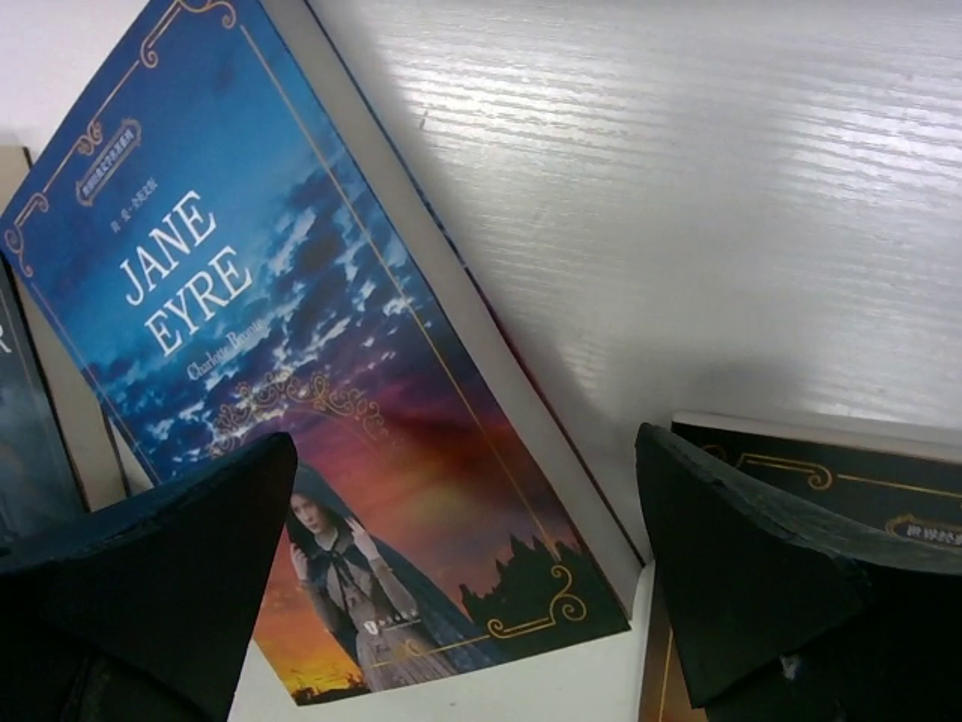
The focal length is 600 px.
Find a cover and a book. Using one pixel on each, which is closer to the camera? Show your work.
Cover: pixel (41, 497), depth ≈ 25.1 cm
Book: pixel (229, 247), depth ≈ 16.8 cm
Depths: 16.8 < 25.1
Answer: book
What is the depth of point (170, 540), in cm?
9.0
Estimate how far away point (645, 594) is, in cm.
18.1
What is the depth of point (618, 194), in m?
0.151
